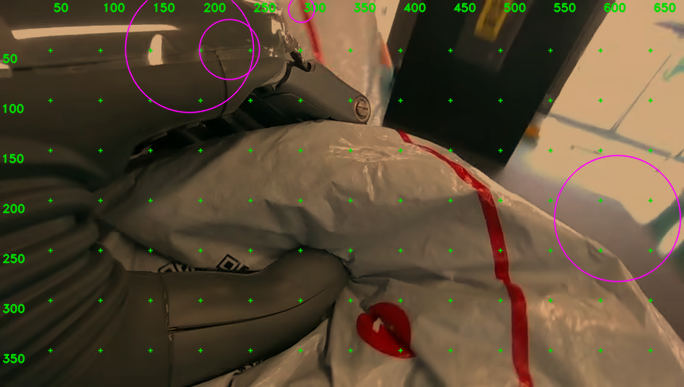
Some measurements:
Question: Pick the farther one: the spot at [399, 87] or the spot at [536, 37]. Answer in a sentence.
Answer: As for the spot at [399, 87] and the spot at [536, 37], the farther away is the spot at [399, 87].

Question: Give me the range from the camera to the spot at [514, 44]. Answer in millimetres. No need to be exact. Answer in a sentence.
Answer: In camera coordinates, the spot at [514, 44] has a depth of 346 mm.

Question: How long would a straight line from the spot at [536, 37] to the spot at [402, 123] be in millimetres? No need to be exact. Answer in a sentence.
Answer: The actual distance between the spot at [536, 37] and the spot at [402, 123] is close to 163 mm.

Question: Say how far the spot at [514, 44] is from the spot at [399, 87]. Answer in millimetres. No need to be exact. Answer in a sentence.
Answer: Going straight from the spot at [514, 44] to the spot at [399, 87] covers 126 mm.

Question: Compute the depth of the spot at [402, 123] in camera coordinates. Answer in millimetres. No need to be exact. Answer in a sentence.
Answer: In this image, the depth of the spot at [402, 123] is roughly 431 mm.

